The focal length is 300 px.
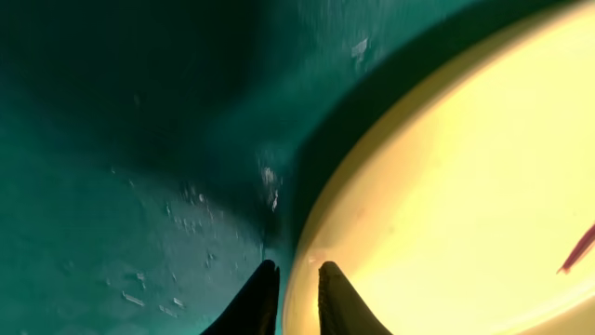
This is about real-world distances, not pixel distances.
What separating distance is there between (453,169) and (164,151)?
0.273 ft

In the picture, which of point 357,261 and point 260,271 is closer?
point 260,271

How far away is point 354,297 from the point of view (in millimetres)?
69

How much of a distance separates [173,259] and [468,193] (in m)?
0.099

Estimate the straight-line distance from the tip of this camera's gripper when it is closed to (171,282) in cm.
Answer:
4.6

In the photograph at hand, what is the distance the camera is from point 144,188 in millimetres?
84

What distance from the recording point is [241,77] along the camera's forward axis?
0.072 metres

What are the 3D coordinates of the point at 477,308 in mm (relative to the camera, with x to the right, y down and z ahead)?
(81, 64, 137)

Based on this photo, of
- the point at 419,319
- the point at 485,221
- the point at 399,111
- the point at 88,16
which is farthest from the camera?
the point at 419,319

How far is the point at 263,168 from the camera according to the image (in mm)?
87

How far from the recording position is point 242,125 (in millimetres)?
79

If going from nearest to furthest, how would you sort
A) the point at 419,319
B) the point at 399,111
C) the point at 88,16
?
the point at 88,16 < the point at 399,111 < the point at 419,319

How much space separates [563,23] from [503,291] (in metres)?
0.110

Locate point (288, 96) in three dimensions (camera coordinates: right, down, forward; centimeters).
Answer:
(-0.3, -1.8, 7.6)

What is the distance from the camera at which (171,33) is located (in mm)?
65

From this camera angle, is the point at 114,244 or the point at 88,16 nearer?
the point at 88,16

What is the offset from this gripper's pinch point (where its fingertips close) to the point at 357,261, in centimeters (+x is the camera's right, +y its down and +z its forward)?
(2.1, -0.1, 1.2)

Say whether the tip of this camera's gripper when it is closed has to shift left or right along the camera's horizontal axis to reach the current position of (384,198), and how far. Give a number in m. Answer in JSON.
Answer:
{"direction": "right", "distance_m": 0.027}

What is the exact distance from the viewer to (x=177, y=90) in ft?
0.233

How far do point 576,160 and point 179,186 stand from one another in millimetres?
124

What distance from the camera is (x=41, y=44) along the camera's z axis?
0.201ft

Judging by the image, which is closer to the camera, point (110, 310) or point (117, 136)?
point (117, 136)

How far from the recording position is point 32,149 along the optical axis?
0.072 meters

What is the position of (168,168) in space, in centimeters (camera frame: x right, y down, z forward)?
(-3.6, 0.0, 8.2)

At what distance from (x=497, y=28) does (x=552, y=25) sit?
0.012 metres

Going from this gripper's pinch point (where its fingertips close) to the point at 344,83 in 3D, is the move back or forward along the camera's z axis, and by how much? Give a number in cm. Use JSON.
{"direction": "back", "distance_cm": 1.9}

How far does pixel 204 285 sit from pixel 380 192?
0.072 metres
